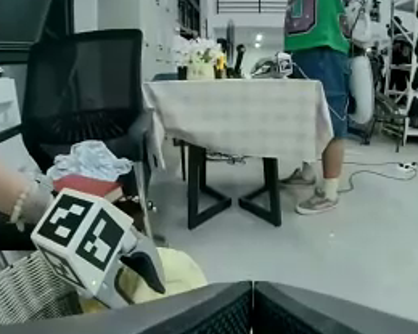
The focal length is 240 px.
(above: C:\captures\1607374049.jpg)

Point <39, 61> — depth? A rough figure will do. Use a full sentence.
The z-distance from the camera to point <39, 61> is 0.86 metres.
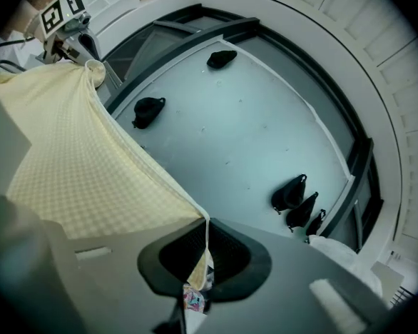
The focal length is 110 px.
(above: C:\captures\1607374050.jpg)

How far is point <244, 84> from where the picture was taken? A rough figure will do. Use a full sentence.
The range from the camera to point <244, 84> is 0.57 metres.
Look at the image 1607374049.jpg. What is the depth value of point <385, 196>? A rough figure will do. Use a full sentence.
The z-distance from the camera to point <385, 196> is 1.37 metres.
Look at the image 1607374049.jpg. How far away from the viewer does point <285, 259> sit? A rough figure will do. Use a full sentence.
Point <285, 259> has a depth from the camera of 1.00 metres.
